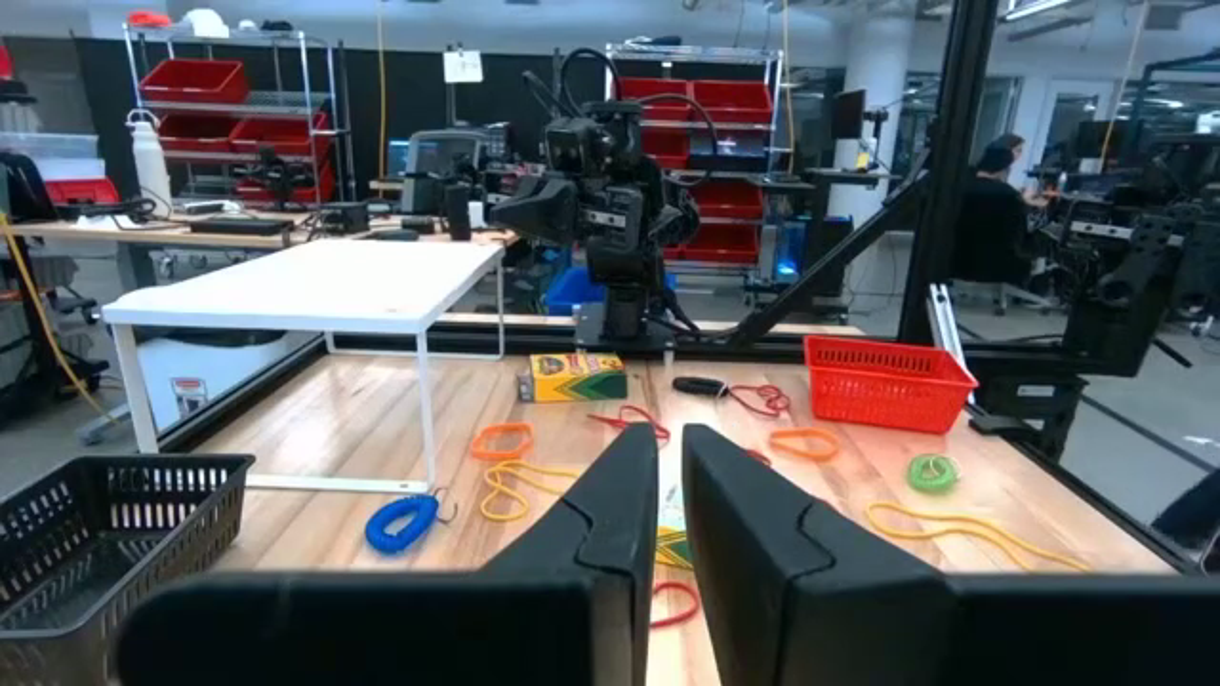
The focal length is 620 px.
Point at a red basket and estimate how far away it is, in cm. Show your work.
Pixel: (887, 383)
Endpoints: (810, 375), (967, 395)
Apparent size = sqrt((967 - 810)**2 + (395 - 375)**2) = 158 px
Physical size ~ 14.1 cm
Depth = focal length * physical size / apparent size = 620 * 14.1 / 158 = 55.3 cm
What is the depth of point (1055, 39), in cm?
379.5
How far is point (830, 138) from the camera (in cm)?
400.7
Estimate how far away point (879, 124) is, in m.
3.735
